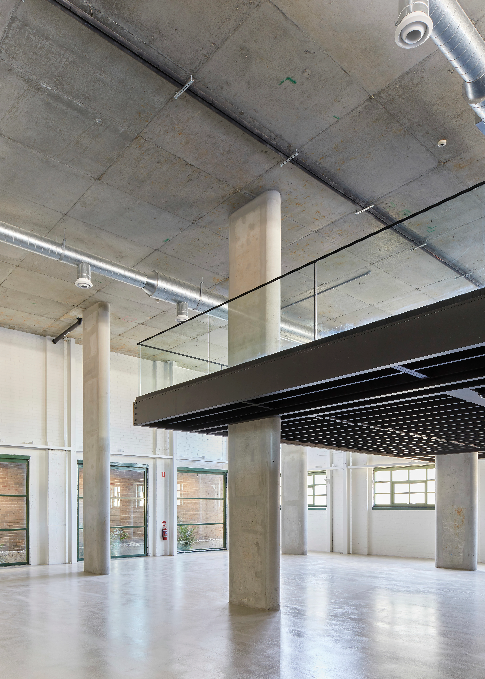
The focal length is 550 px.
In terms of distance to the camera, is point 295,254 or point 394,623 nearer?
point 394,623

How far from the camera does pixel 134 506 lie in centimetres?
1795

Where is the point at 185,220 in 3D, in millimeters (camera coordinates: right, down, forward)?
(-1057, -2190, 10070)

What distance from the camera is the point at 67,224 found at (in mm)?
10133

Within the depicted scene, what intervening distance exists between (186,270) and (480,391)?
6891 mm

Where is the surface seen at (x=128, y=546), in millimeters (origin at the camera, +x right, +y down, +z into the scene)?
(-3661, 6624, 17453)

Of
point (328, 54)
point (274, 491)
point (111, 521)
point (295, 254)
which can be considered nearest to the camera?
point (328, 54)

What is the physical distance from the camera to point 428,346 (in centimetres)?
537

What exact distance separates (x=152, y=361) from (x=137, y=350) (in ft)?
28.5

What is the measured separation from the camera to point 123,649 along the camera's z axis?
19.8 feet

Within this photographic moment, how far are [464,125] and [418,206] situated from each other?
222cm

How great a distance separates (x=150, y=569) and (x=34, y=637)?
7.52 meters

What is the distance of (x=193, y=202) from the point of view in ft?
31.1

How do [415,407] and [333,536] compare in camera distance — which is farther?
[333,536]

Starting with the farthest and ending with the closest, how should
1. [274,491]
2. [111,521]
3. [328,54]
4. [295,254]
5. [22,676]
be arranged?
1. [111,521]
2. [295,254]
3. [274,491]
4. [328,54]
5. [22,676]

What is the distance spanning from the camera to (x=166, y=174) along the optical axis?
864 cm

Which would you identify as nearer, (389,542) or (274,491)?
(274,491)

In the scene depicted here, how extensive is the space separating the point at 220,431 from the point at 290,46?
7.46 meters

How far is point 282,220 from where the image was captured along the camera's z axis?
1012cm

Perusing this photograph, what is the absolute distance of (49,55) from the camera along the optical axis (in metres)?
6.41

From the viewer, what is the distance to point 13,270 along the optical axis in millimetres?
12008

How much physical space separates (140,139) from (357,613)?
7574mm

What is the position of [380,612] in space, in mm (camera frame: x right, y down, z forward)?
(2059, 4068, 8141)
